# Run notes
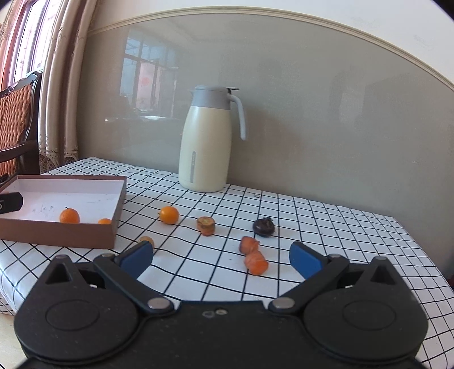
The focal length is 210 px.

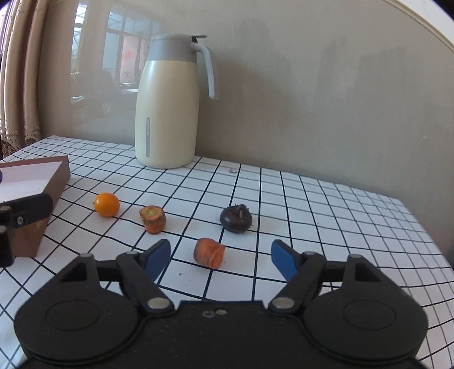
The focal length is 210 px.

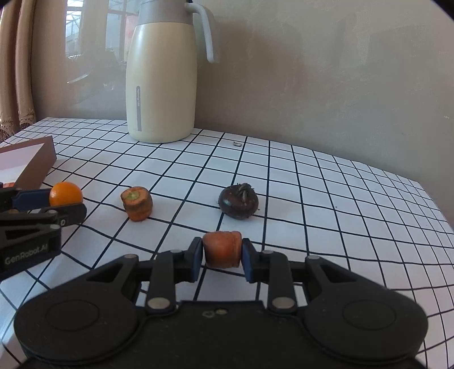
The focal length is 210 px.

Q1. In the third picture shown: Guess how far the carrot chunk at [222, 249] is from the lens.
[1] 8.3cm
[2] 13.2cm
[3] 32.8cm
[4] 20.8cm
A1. [2]

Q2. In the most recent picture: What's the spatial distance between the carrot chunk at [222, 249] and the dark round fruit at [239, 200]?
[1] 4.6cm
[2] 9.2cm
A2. [2]

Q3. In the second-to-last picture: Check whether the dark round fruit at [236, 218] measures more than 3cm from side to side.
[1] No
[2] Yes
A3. [2]

